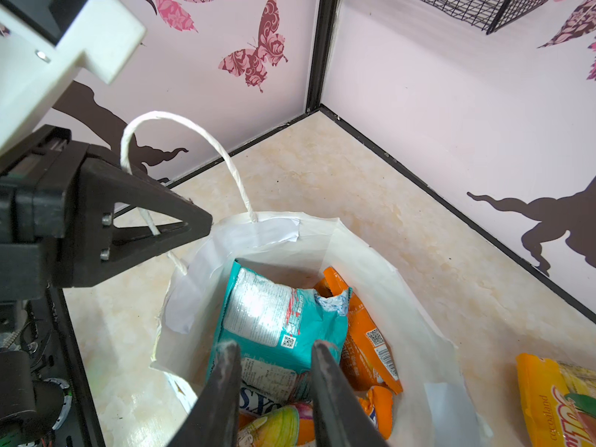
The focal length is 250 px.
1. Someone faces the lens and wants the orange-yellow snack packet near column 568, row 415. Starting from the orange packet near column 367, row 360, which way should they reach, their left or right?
Left
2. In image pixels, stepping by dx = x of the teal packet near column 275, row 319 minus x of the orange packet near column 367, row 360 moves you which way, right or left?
Left
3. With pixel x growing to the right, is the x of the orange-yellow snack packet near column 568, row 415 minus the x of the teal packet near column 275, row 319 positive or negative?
Positive
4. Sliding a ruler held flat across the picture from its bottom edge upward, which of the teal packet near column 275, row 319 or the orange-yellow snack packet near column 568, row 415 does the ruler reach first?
The orange-yellow snack packet
